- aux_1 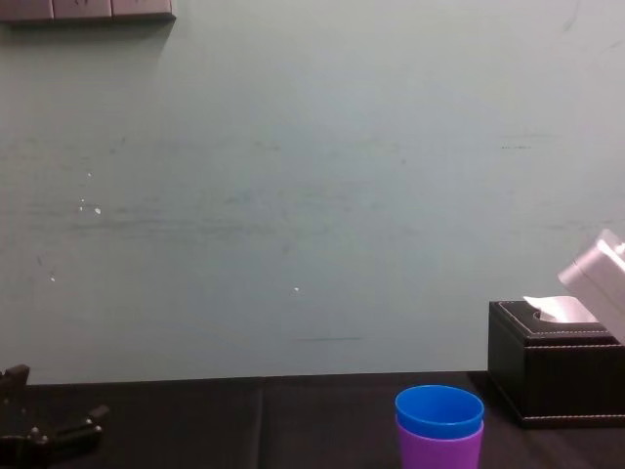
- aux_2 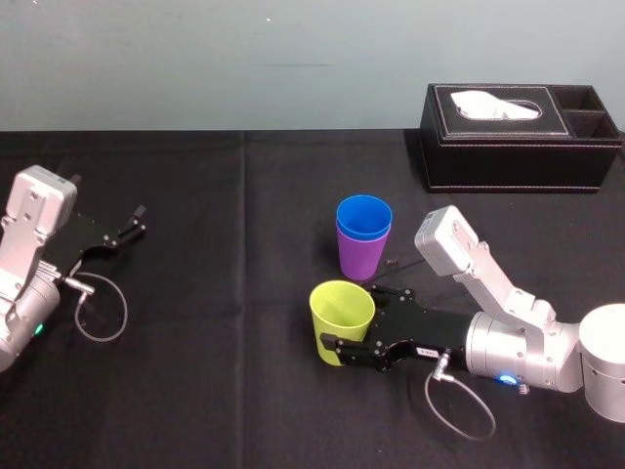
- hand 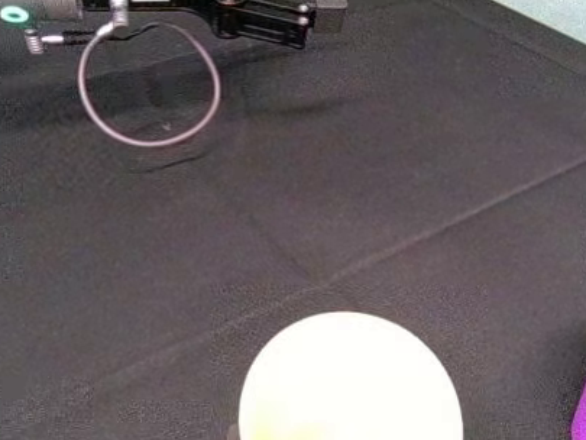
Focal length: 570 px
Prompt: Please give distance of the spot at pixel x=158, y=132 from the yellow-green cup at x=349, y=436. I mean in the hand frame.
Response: approx. 28 cm

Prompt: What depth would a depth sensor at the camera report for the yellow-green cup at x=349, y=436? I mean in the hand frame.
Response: approx. 18 cm

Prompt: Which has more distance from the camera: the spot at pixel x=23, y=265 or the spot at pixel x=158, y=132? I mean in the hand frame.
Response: the spot at pixel x=158, y=132

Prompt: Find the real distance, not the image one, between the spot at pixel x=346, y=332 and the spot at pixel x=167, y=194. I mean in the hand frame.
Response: approx. 21 cm

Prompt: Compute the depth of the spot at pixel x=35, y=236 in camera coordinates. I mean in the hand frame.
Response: approx. 33 cm

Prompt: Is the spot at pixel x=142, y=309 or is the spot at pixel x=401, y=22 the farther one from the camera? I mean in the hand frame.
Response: the spot at pixel x=401, y=22

